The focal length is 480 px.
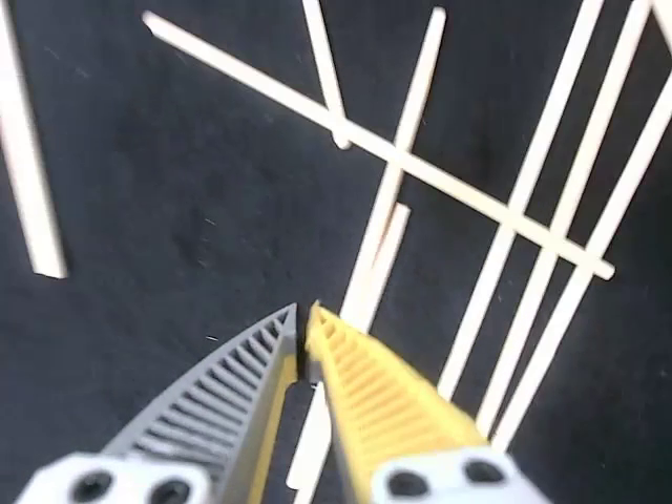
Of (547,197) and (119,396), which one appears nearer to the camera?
(547,197)

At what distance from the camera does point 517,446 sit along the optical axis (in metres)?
0.178

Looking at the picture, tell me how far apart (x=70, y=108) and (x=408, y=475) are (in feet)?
0.667

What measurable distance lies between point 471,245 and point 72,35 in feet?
0.608

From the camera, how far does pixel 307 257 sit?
188mm

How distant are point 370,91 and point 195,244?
0.305 feet

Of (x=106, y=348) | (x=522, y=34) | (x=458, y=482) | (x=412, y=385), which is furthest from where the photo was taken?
(x=106, y=348)

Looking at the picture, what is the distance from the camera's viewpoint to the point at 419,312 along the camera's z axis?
180 millimetres

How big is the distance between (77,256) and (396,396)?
17.3cm

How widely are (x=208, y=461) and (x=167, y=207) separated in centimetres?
14.0

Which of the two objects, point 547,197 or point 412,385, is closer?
point 412,385

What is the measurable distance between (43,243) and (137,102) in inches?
3.13

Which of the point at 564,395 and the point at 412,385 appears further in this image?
the point at 564,395

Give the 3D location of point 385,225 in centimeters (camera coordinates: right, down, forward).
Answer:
(2.3, -0.8, 17.9)

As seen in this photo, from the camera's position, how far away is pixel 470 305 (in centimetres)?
17.5

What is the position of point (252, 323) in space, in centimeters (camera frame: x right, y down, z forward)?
(-3.0, 3.2, 19.7)

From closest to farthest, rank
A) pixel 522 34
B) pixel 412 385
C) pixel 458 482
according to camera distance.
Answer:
pixel 458 482 → pixel 412 385 → pixel 522 34

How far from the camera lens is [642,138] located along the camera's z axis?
0.156 m

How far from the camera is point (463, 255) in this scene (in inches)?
6.84

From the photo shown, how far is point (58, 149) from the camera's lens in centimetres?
21.1

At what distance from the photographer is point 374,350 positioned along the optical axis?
0.379 feet

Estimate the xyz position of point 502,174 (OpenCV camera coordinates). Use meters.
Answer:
(0.062, -0.025, 0.167)

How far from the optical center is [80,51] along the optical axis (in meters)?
0.203
